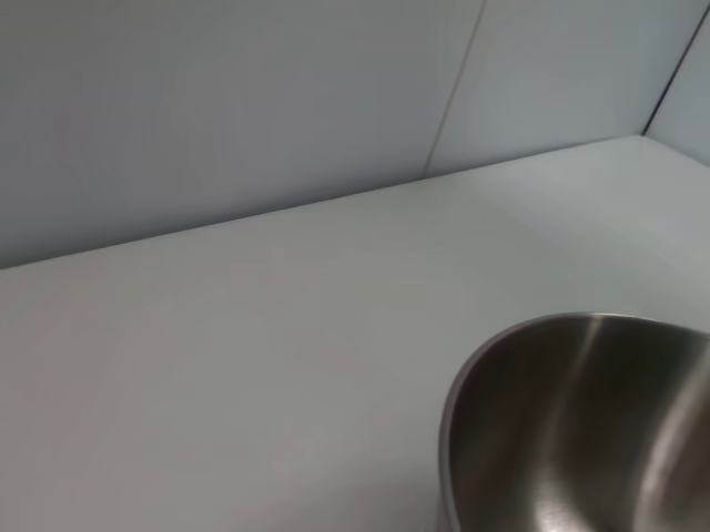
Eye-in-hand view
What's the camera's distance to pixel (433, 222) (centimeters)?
50.8 centimeters
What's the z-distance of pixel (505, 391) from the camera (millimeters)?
271 millimeters
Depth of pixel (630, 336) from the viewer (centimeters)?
28.4 centimeters
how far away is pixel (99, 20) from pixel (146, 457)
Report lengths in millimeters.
207 millimeters
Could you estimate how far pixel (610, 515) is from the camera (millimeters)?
303 millimeters
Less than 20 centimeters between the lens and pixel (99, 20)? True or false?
False
